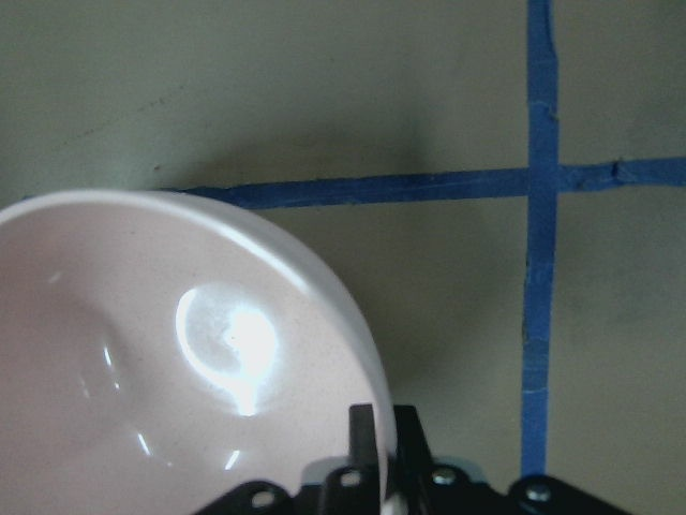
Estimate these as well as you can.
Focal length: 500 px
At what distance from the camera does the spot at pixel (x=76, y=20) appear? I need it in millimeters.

183 millimeters

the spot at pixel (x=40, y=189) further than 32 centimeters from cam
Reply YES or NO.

NO

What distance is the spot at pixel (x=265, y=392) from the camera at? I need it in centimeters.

19.3 centimeters

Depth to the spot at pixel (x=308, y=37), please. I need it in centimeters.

17.2 centimeters

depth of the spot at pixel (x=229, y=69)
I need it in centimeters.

17.9 centimeters

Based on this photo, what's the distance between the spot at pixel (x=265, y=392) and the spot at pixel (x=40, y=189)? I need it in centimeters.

12.6 centimeters

